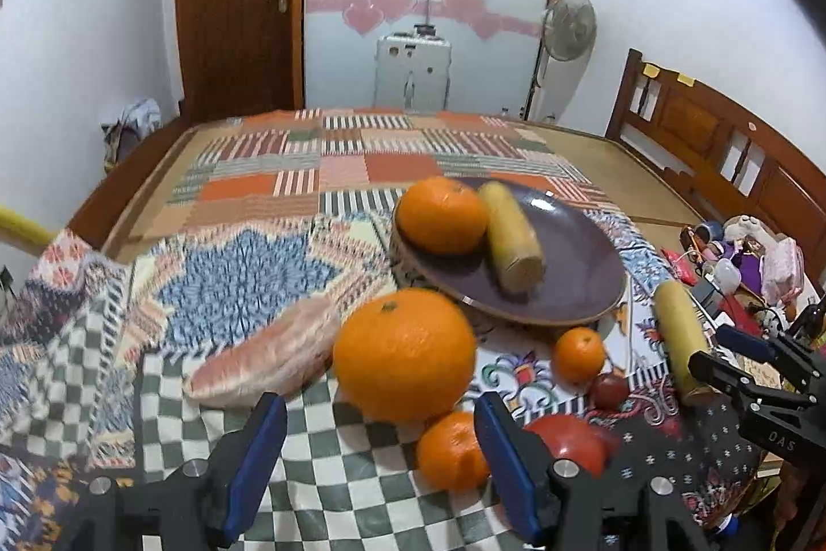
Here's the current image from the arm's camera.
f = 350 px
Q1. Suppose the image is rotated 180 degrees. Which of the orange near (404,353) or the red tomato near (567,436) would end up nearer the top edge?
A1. The red tomato.

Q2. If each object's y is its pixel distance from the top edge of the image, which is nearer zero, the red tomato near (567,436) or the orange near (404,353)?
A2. The orange.

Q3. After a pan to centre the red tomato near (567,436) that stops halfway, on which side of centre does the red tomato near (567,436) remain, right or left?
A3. Right.

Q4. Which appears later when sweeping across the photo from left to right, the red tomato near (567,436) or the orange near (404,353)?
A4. The red tomato.

